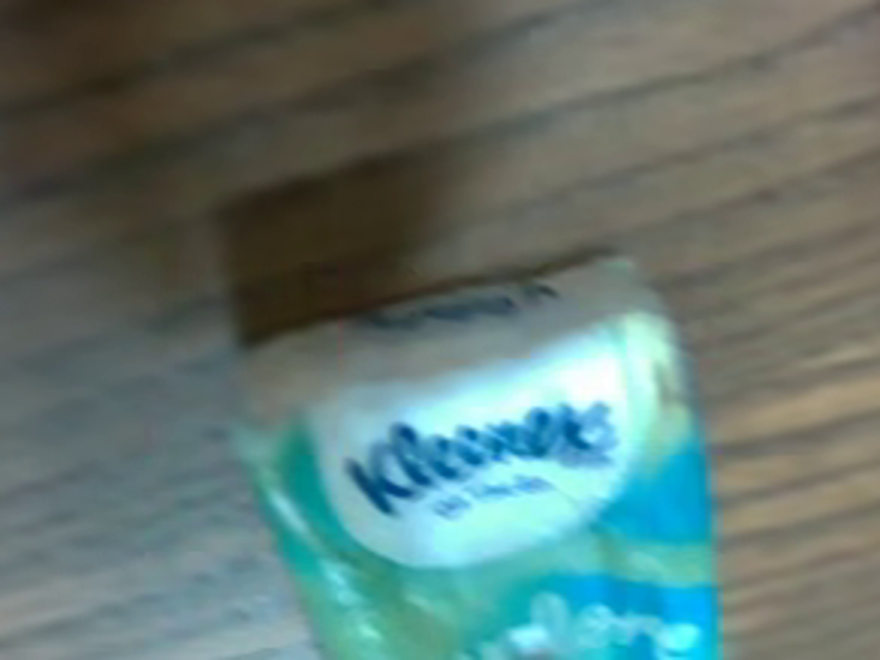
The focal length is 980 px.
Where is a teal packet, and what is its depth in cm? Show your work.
Pixel: (474, 444)
Endpoints: (307, 613), (706, 495)
Size in the image = sqrt((706 - 307)^2 + (613 - 495)^2) = 416 px
True size: about 5.0 cm
Depth = focal length * true size / size in the image = 980 * 5.0 / 416 = 11.8 cm
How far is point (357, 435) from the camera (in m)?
0.106
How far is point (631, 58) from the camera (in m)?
0.121
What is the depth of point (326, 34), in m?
0.111
